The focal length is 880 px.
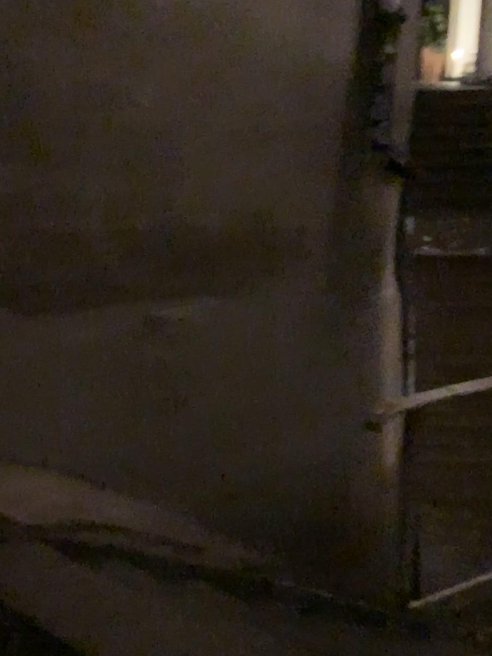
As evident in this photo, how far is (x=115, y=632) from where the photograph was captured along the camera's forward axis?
2373 mm

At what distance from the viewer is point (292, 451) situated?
380 cm

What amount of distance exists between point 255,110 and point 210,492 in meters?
1.57

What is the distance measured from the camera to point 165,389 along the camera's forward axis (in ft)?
11.7

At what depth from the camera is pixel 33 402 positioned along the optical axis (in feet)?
11.2

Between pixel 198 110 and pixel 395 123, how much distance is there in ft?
2.59

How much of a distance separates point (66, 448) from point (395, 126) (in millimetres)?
1812

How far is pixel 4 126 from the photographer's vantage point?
10.2 ft

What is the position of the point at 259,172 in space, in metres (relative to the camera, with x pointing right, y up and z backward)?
(0.05, 0.59, -3.41)

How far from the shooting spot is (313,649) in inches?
110

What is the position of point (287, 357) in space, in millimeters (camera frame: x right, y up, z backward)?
(176, -123, -3677)

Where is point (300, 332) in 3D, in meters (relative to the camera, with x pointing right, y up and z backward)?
(0.23, -0.02, -3.66)

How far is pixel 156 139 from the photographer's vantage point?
3265 mm

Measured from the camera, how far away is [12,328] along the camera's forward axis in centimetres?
331

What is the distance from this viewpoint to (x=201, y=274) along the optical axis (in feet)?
11.4
